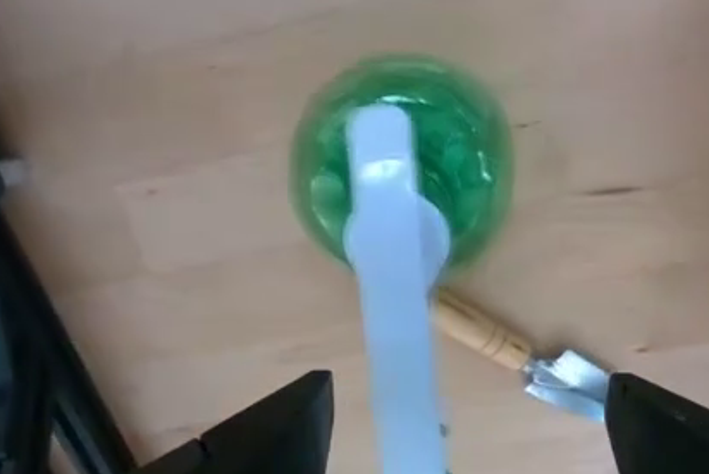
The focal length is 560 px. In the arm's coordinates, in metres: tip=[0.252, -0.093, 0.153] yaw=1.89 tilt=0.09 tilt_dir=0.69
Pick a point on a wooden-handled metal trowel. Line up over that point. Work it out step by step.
Wooden-handled metal trowel: pixel (524, 355)
Spot straight below the gripper: (428, 190)
Gap right in the picture ~ 0.050 m
Gap up in the picture ~ -0.085 m
Picture right, in the arm's axes = (cos(yaw), sin(yaw)) = (cos(1.89), sin(1.89)) = (-0.314, 0.949)
Picture up, in the arm's axes = (-sin(yaw), cos(yaw)) = (-0.949, -0.314)
Move = gap right * picture right + gap up * picture up = 0.050 * (-0.314, 0.949) + (-0.085) * (-0.949, -0.314) = (0.065, 0.074) m
Goal = tip + move = (0.252, -0.093) + (0.065, 0.074) = (0.317, -0.019) m
Length of the move = sqrt(0.065**2 + 0.074**2) = 0.098 m
Lined up before the move (within 0.02 m)? 0.098 >= 0.02, so no
